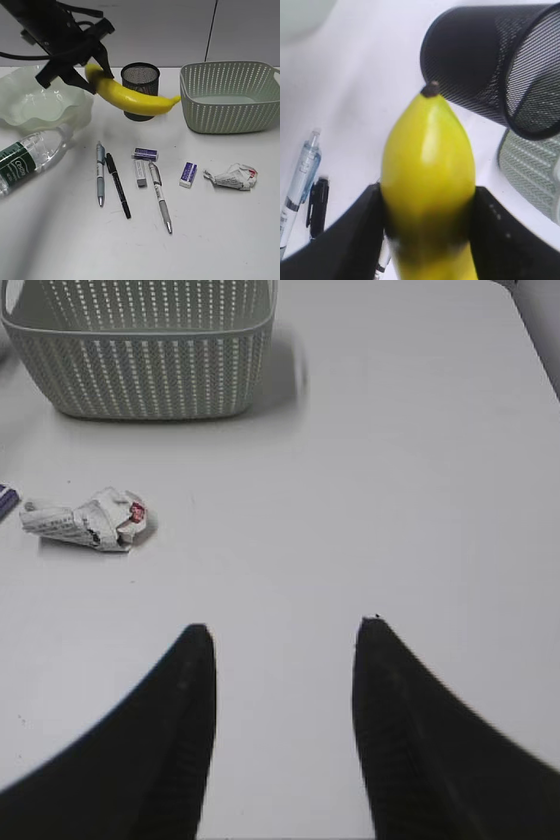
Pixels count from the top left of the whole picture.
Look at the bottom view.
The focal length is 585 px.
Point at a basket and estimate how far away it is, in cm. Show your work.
Location: (138, 346)
Edge pixels: (15, 350), (269, 350)
Apparent span = 269 - 15 = 254 px
Physical span ≈ 18.9 cm
Distance = focal length * physical span / apparent span = 585 * 18.9 / 254 = 43.5 cm
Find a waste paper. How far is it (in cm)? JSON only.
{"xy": [90, 519], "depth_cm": 40.4}
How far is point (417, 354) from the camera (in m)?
0.576
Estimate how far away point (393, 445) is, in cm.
49.7
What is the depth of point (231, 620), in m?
0.387
